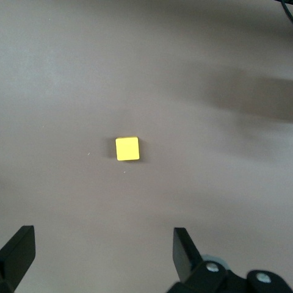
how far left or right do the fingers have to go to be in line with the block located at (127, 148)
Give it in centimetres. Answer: 2.6 cm to the right
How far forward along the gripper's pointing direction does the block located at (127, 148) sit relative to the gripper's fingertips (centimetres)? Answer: 36.7 cm
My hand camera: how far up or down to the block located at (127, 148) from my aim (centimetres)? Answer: 1.5 cm up
